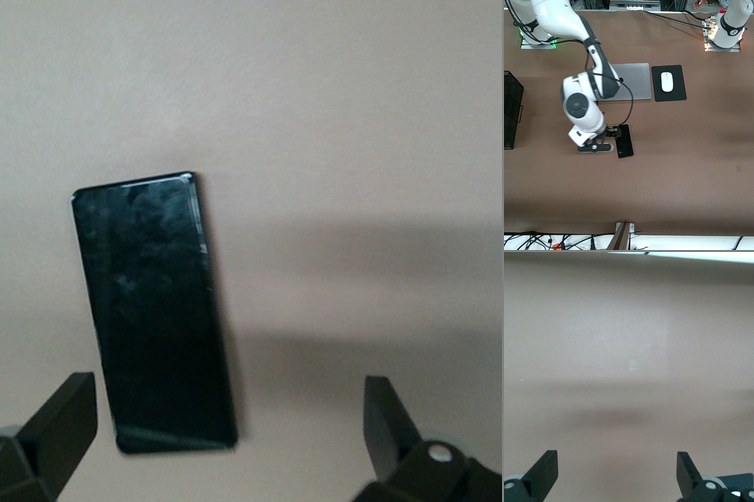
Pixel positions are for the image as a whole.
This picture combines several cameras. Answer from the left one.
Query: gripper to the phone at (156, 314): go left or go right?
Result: I'd say left.
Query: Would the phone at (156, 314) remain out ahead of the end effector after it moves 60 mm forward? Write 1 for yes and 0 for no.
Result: 1
